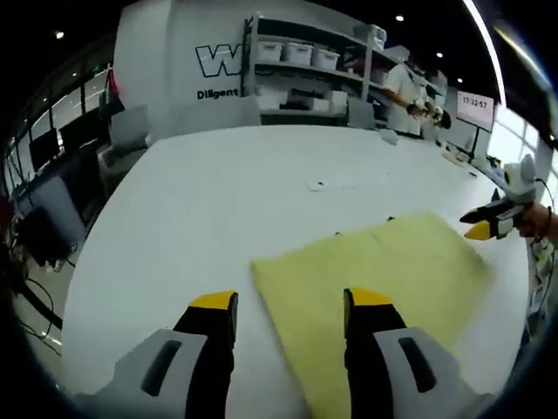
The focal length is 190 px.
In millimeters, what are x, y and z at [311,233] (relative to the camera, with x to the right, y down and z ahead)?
(40, 34, 255)

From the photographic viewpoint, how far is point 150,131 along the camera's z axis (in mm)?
1451

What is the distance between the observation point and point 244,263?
0.208 meters

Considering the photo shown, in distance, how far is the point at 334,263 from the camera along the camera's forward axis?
20.9 centimetres

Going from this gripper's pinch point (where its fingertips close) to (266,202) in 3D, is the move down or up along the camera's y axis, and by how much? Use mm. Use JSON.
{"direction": "up", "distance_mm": 61}

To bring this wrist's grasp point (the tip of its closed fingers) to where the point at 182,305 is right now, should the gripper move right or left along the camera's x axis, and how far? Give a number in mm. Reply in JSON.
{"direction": "left", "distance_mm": 102}

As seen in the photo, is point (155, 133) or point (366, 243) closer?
point (366, 243)

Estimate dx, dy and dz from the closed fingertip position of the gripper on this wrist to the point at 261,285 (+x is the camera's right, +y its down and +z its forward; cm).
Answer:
(-2.0, 2.8, 5.5)

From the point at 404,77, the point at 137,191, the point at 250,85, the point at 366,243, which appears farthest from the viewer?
the point at 250,85

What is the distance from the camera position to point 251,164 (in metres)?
0.433

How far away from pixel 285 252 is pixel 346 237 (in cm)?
8.9

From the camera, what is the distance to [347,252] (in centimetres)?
22.3

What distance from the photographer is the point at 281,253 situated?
22.4 cm

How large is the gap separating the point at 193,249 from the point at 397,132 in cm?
168.7

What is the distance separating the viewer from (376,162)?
52.3cm

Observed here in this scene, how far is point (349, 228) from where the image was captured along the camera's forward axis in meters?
0.266

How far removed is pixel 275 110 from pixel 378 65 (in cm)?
237.9

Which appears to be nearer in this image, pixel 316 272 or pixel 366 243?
pixel 316 272

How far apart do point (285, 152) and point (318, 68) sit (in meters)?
1.830

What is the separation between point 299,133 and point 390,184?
0.449 m

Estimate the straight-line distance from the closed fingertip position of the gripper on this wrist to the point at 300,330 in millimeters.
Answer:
67

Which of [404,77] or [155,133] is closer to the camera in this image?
[404,77]

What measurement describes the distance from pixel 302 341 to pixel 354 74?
3.101 m

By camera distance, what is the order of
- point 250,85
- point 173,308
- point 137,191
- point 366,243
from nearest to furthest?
point 173,308, point 366,243, point 137,191, point 250,85

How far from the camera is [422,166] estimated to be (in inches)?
23.17

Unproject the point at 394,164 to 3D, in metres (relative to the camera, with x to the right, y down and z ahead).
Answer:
(0.379, -0.153, 0.536)

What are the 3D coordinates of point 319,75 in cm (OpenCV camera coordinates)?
(55.2, -202.9, 223.8)
